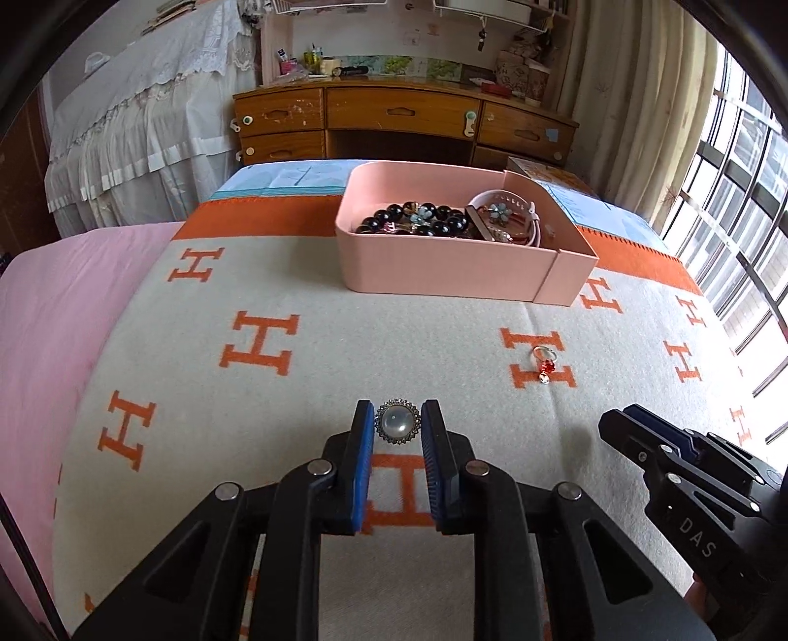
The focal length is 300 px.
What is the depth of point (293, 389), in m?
0.155
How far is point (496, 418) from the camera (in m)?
0.150
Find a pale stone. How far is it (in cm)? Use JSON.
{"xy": [397, 430], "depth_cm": 12.4}
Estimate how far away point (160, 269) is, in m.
0.212
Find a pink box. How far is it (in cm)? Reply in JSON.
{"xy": [443, 274], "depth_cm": 18.7}
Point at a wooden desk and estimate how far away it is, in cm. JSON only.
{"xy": [394, 114], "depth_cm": 77.8}
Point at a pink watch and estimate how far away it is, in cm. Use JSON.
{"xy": [512, 202], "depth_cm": 23.1}
